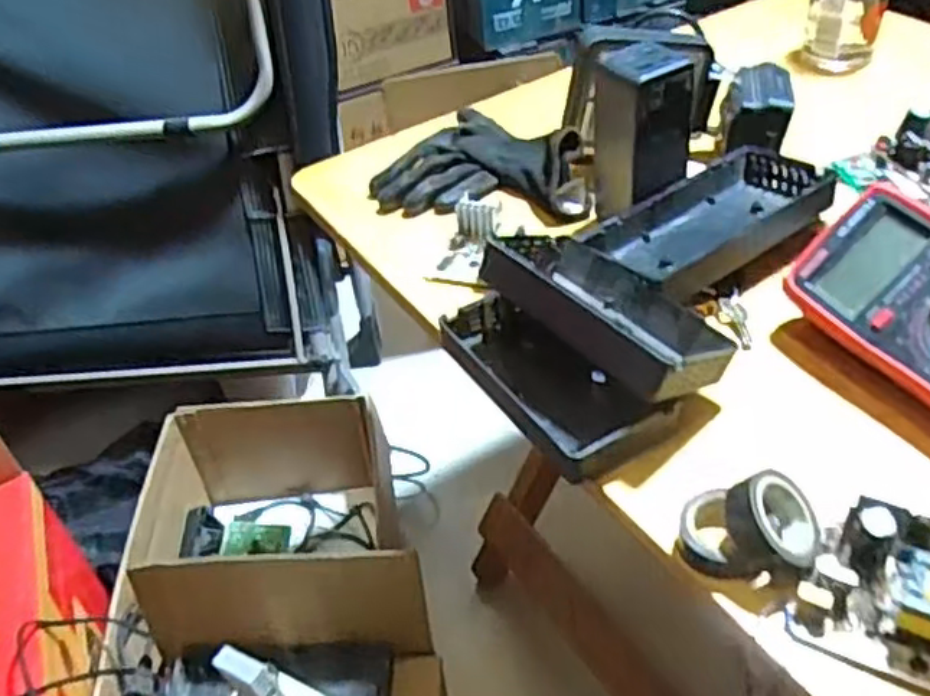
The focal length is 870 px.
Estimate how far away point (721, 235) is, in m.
0.599
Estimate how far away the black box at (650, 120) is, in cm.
62.9
